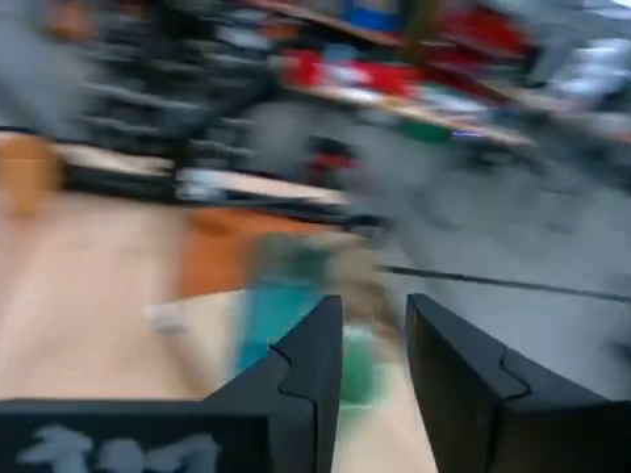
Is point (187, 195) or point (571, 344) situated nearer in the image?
point (187, 195)

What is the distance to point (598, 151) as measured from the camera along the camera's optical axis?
12.766 feet

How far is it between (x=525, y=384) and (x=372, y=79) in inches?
105.97

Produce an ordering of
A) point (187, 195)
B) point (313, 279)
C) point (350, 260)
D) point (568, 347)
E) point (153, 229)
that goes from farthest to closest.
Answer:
point (568, 347), point (187, 195), point (153, 229), point (350, 260), point (313, 279)

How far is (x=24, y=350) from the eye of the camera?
18.43 inches

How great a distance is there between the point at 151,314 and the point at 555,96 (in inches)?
148.30

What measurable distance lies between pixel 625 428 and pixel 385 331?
0.64 m

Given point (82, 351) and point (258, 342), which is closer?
point (258, 342)

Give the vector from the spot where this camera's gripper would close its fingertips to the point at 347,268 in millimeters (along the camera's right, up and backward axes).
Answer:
(32, -27, -505)

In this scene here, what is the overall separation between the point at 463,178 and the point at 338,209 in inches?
143.23

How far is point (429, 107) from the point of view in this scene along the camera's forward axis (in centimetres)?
262.8

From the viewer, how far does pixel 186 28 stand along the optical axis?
58.3cm

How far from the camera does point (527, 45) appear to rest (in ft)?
12.94

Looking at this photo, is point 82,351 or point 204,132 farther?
point 204,132

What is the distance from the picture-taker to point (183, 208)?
0.78 metres

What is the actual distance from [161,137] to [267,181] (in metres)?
0.25

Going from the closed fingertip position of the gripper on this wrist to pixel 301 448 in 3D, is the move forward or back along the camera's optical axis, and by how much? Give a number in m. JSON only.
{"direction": "back", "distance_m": 0.059}

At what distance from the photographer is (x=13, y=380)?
43.8 centimetres

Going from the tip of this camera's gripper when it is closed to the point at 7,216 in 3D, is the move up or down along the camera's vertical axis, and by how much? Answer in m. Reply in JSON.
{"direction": "up", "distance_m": 0.049}

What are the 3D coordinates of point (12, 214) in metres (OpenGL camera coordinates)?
(-0.445, 0.032, -0.636)

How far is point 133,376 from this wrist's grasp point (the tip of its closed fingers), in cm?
45.2

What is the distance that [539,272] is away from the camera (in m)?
3.01

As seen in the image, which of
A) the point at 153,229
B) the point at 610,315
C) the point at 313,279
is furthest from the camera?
the point at 610,315

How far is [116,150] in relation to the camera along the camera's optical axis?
826 millimetres

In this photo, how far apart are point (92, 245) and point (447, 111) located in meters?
2.50

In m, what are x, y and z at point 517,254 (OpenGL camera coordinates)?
(1.530, -0.134, -3.145)

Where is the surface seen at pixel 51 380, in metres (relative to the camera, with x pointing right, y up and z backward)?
(-0.275, -0.151, -0.450)
